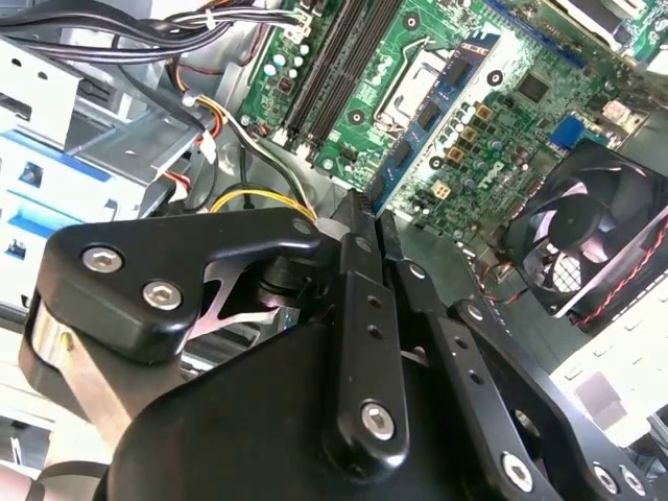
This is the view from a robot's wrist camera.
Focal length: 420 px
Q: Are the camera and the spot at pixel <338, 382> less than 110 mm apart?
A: yes
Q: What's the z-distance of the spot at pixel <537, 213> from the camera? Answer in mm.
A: 290 mm
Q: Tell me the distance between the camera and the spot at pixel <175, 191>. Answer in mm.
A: 281 mm
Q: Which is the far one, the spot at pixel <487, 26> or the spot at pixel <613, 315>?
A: the spot at pixel <487, 26>
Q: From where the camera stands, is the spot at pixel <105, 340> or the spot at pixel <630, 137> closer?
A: the spot at pixel <105, 340>
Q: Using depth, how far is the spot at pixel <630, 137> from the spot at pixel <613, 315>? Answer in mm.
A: 142 mm
